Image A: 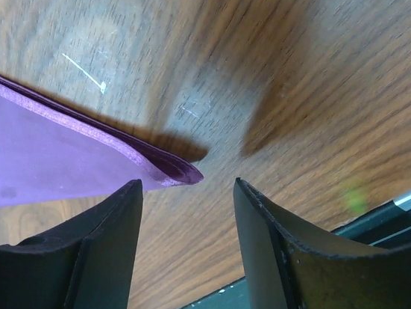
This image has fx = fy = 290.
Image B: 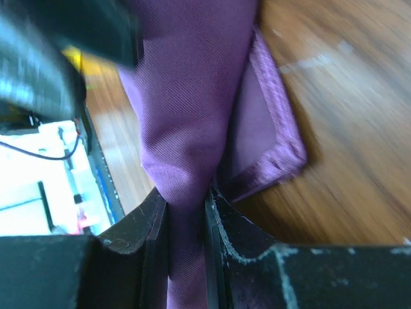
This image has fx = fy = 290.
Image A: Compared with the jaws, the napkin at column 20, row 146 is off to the left.
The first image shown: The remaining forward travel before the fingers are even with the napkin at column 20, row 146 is 1.2 inches.
